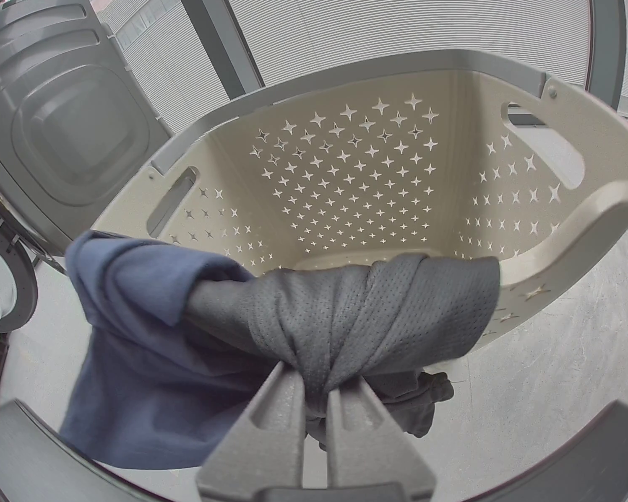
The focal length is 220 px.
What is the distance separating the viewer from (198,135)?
0.808 ft

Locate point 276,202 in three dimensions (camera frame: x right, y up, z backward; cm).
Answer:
(-6.5, 8.4, -36.7)

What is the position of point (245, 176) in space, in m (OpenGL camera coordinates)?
(-0.106, 0.115, -0.316)

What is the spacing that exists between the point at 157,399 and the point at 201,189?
24.2 cm

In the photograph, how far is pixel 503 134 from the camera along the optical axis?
15.6 cm

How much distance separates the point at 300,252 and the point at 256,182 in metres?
0.196

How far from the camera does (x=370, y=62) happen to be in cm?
18.5

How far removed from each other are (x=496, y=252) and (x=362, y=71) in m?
0.263

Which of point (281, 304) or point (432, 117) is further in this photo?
point (432, 117)

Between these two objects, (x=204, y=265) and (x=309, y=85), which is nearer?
(x=204, y=265)

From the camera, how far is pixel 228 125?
257mm

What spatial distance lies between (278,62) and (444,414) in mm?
1037

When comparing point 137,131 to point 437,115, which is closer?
point 437,115

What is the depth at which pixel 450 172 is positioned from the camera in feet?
0.862

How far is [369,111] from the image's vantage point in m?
0.231

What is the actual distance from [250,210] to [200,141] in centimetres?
13.5

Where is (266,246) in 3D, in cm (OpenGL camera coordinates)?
(-8.8, 0.8, -39.5)

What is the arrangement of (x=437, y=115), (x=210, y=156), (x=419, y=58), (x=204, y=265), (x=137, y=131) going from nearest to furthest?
(x=204, y=265) < (x=419, y=58) < (x=437, y=115) < (x=210, y=156) < (x=137, y=131)

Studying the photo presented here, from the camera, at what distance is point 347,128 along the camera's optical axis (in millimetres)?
253

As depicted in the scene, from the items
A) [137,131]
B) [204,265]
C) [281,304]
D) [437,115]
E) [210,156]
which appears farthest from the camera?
[137,131]

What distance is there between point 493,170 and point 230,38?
802mm

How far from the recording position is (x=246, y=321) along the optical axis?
85 mm

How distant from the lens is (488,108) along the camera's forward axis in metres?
0.162
